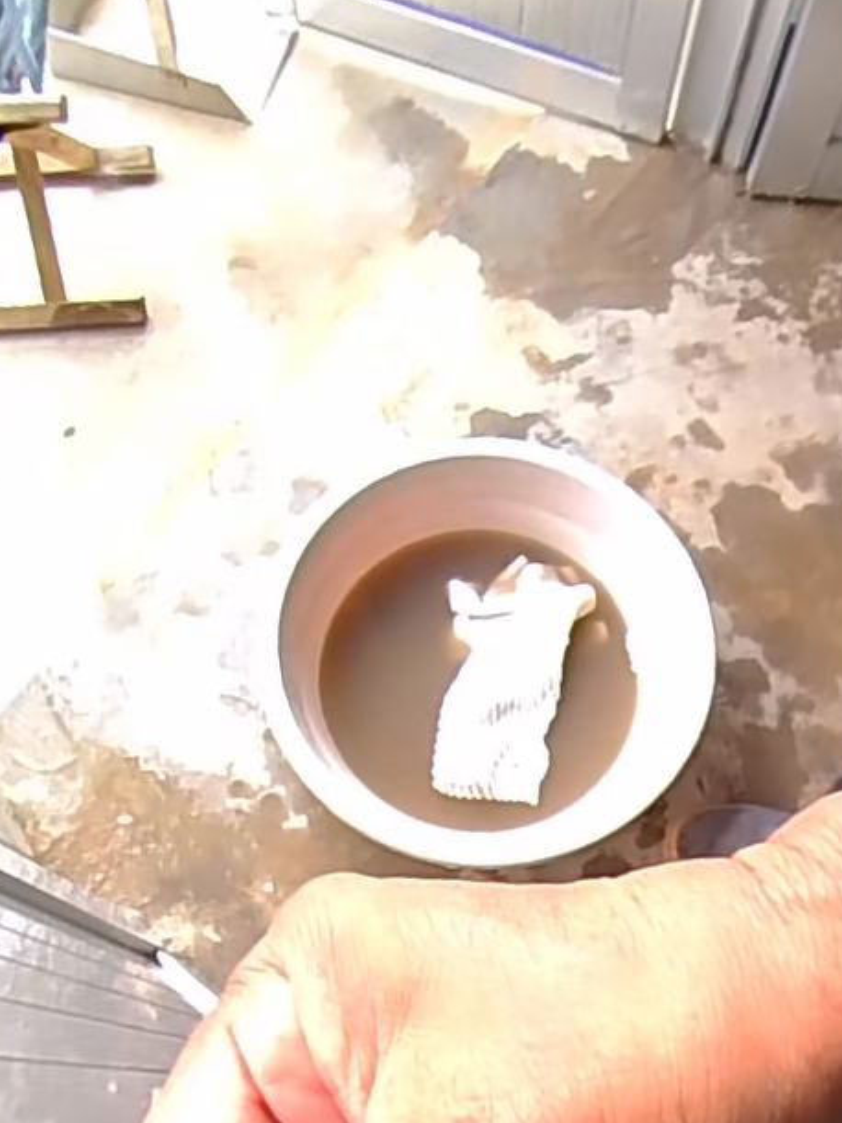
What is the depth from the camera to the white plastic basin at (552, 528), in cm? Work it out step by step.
Opposite edges: (253, 651), (716, 651)
True size across the line of sight ≈ 41.0 cm
Size in pixels = 716 - 253 = 463 px
Focal length ≈ 1090 px
Distance = focal length × true size / size in pixels = 1090 × 41.0 / 463 = 96.5 cm
